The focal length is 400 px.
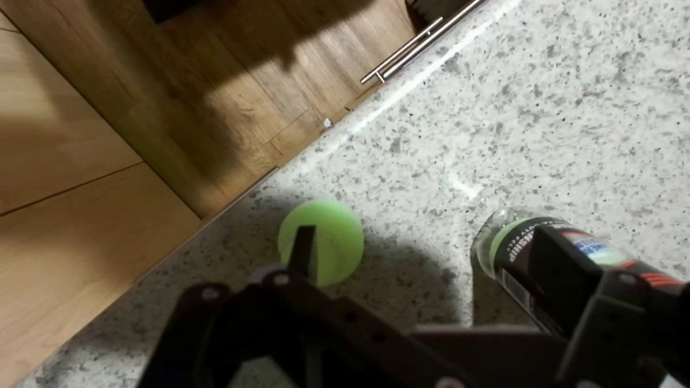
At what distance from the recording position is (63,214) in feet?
2.262

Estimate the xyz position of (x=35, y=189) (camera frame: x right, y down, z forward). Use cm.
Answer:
(-52.6, -0.8, 66.8)

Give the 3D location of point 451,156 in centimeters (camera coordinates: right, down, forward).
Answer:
(8.9, -3.3, 33.9)

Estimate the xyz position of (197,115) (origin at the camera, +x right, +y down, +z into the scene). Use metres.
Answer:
(-0.442, -0.232, 1.162)

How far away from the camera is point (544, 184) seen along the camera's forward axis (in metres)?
0.351

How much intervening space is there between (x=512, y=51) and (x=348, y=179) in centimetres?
17.0

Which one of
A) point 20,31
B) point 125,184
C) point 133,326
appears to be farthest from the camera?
point 20,31

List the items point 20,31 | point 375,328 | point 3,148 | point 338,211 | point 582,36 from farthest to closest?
point 20,31
point 3,148
point 582,36
point 338,211
point 375,328

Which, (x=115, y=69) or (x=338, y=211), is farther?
(x=115, y=69)

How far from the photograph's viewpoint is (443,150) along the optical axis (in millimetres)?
338

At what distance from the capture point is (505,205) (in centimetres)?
35.3

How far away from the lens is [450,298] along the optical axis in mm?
371

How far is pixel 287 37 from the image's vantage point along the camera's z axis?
1.133 metres

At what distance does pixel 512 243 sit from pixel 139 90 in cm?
114.7

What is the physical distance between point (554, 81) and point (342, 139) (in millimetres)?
183

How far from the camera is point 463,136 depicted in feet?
1.103

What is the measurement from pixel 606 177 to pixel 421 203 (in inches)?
6.59

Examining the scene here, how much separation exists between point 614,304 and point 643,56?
1.078 feet

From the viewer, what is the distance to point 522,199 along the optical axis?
352mm

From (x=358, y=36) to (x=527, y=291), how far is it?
3.379ft

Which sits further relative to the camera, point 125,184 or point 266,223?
point 125,184

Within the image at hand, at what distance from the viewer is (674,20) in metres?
0.325

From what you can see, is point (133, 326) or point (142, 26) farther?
point (142, 26)
